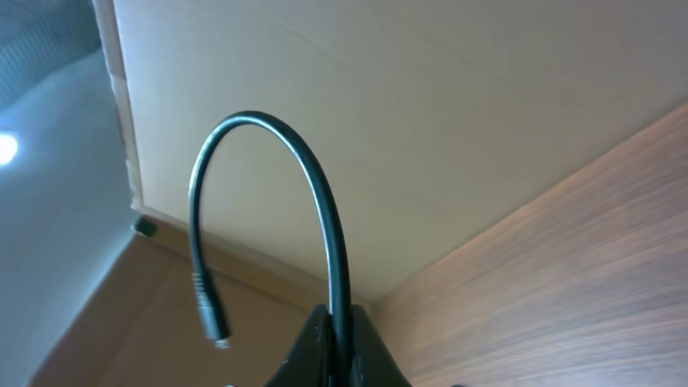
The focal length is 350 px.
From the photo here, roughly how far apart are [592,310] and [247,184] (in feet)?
2.180

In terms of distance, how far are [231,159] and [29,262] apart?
183.1cm

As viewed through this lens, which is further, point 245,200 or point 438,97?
point 245,200

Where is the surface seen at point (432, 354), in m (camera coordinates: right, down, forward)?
(0.177, 0.310, 0.664)

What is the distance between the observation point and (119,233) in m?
2.005

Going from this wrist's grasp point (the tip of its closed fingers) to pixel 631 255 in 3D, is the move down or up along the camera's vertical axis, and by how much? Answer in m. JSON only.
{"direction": "down", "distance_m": 0.034}

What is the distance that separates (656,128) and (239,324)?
969mm

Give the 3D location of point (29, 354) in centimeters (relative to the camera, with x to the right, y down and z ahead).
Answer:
(-149.0, 77.4, 165.7)

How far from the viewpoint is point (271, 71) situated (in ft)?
1.787

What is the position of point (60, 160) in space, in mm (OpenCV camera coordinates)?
(-1715, -197, 2114)

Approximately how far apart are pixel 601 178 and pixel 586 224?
67 millimetres

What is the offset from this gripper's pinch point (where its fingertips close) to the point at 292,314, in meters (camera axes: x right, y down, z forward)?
(-0.139, 0.322, 0.926)

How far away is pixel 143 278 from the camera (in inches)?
37.61

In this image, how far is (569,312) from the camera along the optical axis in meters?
0.422

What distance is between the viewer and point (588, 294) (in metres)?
0.408

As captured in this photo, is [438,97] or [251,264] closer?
[438,97]

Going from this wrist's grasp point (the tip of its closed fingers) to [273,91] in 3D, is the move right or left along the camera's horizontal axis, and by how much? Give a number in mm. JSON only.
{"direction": "left", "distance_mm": 110}

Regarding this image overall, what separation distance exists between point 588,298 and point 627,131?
22.6 centimetres

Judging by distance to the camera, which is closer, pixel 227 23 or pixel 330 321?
pixel 330 321

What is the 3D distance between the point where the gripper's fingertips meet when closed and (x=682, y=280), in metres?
0.397

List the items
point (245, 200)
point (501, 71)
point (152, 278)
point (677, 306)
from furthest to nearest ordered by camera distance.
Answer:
point (152, 278) > point (245, 200) > point (501, 71) > point (677, 306)

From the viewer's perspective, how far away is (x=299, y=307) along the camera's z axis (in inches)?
40.73

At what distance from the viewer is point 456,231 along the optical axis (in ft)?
2.346

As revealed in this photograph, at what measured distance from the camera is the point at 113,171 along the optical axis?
7.127 feet

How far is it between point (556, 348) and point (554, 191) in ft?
0.784

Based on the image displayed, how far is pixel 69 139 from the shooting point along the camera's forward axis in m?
2.194

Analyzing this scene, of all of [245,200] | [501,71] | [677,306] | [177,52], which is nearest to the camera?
[677,306]
